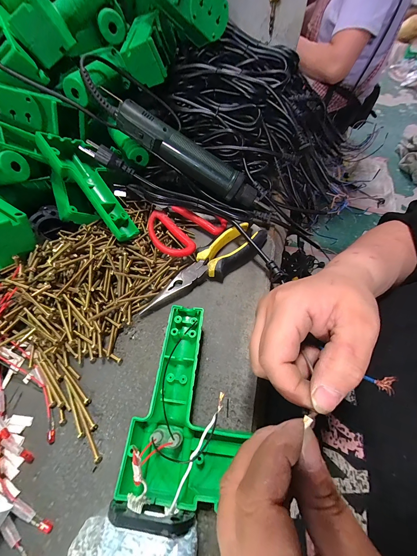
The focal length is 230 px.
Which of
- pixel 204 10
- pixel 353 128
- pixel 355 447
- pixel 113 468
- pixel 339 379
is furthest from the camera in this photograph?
pixel 353 128

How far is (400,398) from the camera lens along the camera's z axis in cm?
15.8

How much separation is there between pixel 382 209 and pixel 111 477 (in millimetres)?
2260

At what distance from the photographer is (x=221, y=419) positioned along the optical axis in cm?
21.3

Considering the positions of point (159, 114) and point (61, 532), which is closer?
point (61, 532)

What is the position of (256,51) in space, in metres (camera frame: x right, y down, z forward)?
(0.080, -0.380, 0.392)

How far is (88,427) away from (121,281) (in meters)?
0.144

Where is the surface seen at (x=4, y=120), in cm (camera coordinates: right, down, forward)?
(-23.7, -18.4, 27.2)

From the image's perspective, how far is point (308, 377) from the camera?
5.99 inches

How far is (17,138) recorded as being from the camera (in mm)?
279

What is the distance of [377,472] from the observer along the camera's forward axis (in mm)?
152

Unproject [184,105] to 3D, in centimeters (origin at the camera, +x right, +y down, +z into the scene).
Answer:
(-3.8, -27.9, 37.8)

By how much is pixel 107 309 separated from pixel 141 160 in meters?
0.235

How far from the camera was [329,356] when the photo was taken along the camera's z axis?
0.442ft

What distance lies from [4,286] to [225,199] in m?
0.294

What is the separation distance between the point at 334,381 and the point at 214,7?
1.569ft

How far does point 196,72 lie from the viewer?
0.362 meters

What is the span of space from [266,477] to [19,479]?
213mm

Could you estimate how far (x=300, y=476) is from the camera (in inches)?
4.57

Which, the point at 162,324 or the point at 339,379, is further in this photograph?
the point at 162,324

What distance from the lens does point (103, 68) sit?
32.4 centimetres

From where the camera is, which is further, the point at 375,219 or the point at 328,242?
the point at 375,219

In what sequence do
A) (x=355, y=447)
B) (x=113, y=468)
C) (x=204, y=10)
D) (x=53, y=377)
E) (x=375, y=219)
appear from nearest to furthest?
1. (x=355, y=447)
2. (x=113, y=468)
3. (x=53, y=377)
4. (x=204, y=10)
5. (x=375, y=219)
